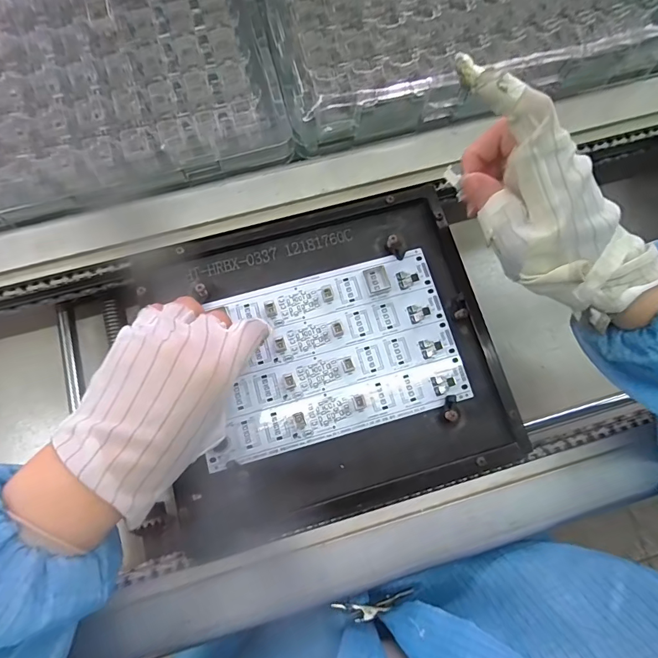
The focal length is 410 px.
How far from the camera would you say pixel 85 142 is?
0.326 metres

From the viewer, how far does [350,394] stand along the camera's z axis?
32.0cm

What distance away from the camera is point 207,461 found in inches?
12.06

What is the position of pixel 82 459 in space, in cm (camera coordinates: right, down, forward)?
(-12.3, 6.5, 20.5)

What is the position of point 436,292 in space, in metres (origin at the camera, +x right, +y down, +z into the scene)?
(0.089, -0.030, 0.339)

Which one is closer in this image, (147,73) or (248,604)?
(248,604)

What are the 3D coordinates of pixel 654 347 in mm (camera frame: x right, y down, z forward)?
(192, 11, 241)

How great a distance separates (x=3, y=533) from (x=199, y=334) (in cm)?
12.7

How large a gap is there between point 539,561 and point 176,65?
46.3 centimetres

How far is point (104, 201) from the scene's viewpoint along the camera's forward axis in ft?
1.120

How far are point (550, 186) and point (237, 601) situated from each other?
335 mm

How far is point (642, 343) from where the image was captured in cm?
24.7

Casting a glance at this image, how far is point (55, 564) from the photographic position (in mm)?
188

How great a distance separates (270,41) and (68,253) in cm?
23.5

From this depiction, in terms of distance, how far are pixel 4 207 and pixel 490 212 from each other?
36.8 cm

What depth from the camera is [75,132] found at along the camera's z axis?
1.067ft

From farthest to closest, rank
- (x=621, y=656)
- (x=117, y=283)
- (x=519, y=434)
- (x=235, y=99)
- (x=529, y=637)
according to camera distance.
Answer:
(x=117, y=283)
(x=235, y=99)
(x=519, y=434)
(x=529, y=637)
(x=621, y=656)

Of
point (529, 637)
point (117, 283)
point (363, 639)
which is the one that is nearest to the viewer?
point (529, 637)

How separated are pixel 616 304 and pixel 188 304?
260 mm

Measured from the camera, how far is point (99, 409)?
22.0 centimetres

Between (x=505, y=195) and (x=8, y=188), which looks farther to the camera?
(x=8, y=188)

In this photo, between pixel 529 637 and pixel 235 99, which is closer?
pixel 529 637

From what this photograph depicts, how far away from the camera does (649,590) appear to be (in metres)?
0.224
